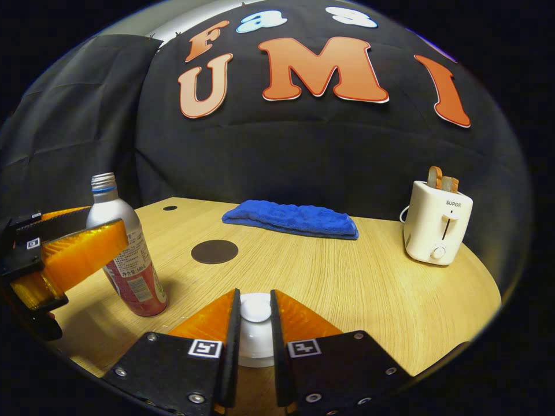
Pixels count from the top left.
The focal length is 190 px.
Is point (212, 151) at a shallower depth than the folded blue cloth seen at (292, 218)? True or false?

false

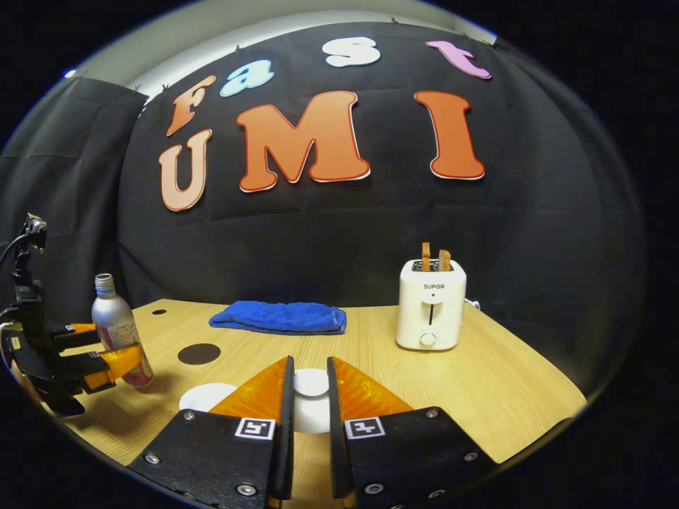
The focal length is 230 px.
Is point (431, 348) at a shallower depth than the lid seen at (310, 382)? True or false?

false

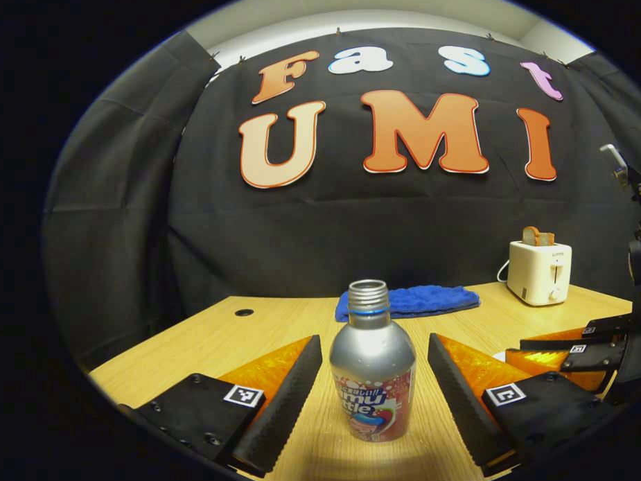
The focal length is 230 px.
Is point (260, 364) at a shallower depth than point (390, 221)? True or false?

true

